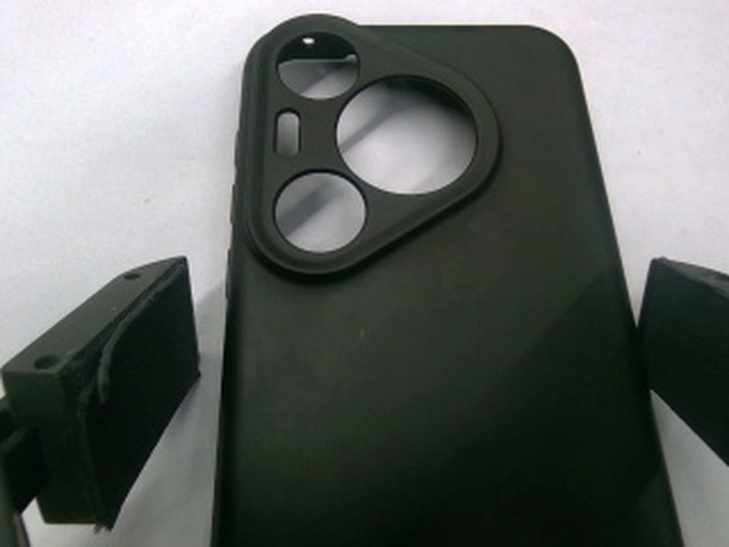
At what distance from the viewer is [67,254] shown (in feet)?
0.35

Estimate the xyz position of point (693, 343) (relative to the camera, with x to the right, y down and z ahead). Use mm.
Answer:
(50, 11, 75)

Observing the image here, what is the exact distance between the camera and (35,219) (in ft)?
0.36

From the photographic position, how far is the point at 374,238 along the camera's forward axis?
0.317 feet

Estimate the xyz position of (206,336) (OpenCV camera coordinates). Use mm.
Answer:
(-33, 13, 102)

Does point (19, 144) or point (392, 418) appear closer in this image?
point (392, 418)

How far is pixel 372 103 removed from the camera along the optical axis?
12.1cm

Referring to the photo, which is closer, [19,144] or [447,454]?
[447,454]

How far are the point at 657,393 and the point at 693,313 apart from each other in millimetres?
17

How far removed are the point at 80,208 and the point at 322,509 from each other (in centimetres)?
8.3

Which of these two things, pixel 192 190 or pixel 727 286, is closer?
pixel 727 286

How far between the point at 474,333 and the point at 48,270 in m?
0.09

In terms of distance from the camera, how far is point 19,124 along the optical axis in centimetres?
11.7

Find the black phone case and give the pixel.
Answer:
(427, 343)

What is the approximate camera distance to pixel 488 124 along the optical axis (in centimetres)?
10.6

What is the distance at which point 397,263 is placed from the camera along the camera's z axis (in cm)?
9.6

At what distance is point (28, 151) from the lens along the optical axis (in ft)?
0.38

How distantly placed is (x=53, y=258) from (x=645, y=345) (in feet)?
0.39
